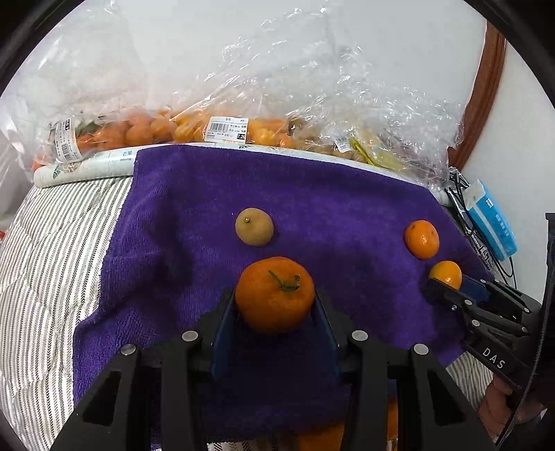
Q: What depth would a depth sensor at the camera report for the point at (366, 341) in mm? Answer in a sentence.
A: From the viewpoint of this photo, the point at (366, 341) is 71mm away.
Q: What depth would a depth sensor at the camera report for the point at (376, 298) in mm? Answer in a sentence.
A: From the viewpoint of this photo, the point at (376, 298) is 150mm away.
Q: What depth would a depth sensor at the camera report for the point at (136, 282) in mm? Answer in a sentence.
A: From the viewpoint of this photo, the point at (136, 282) is 86mm away.
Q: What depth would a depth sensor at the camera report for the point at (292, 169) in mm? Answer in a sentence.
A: From the viewpoint of this photo, the point at (292, 169) is 200mm away.
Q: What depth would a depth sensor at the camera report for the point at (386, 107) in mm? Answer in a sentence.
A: From the viewpoint of this photo, the point at (386, 107) is 260mm away.
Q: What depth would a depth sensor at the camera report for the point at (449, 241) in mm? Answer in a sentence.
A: From the viewpoint of this photo, the point at (449, 241) is 201mm away.
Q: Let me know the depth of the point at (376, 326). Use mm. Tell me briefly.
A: The depth at the point at (376, 326) is 134mm.
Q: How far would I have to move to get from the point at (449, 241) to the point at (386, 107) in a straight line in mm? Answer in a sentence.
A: In the real scene, the point at (449, 241) and the point at (386, 107) are separated by 228mm, point to point.
